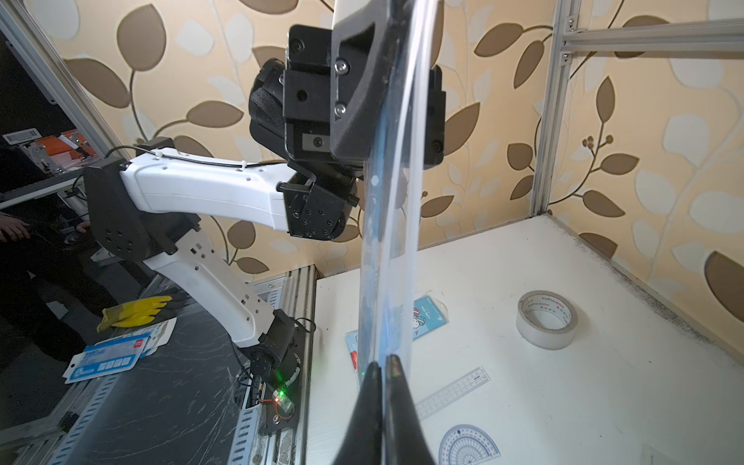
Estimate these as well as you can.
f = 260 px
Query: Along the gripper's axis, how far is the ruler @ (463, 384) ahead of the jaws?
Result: 23.5 centimeters from the fingertips.
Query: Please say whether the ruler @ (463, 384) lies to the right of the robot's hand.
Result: yep
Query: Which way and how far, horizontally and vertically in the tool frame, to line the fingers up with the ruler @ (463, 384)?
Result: The gripper should go 14.8 centimeters to the right and 35.0 centimeters down.
